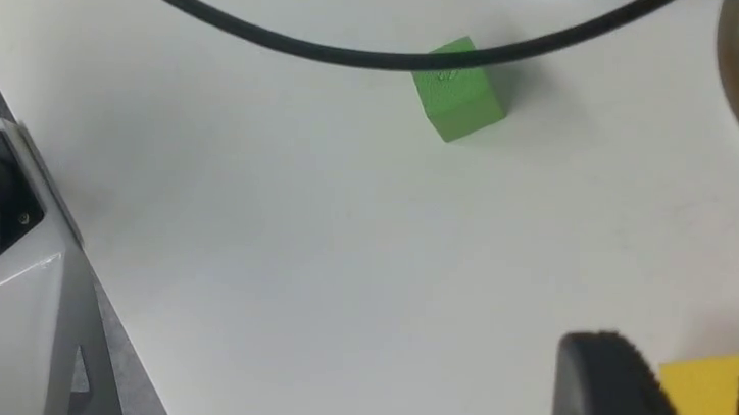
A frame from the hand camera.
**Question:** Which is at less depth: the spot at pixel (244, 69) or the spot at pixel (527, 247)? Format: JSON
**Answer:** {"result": "spot at pixel (527, 247)"}

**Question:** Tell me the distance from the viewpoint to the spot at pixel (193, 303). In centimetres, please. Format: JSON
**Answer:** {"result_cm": 52.1}

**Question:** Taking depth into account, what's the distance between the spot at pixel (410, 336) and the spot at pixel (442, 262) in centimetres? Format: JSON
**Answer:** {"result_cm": 4.1}

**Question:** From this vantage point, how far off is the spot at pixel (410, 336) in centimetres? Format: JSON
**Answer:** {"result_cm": 47.0}

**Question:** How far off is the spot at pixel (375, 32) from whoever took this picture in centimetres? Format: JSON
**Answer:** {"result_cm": 53.9}

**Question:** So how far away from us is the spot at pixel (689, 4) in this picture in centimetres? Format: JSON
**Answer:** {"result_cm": 47.7}

